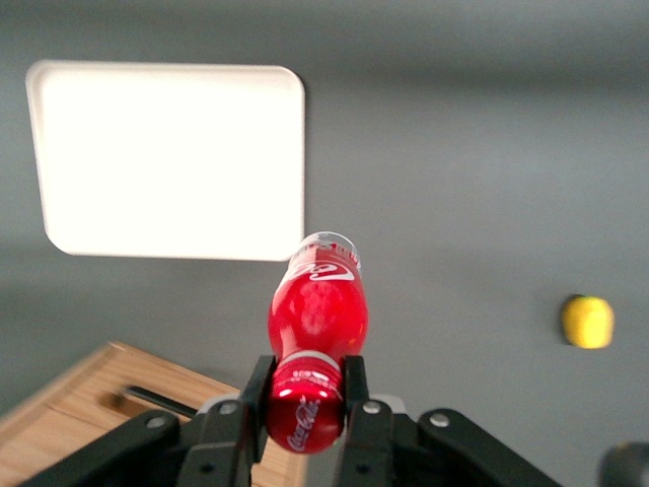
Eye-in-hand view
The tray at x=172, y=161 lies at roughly 0.55 m from the camera.
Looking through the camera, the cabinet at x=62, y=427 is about 0.44 m away.
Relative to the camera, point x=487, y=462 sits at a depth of 0.08 m.
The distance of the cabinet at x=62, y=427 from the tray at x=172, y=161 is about 0.35 m.
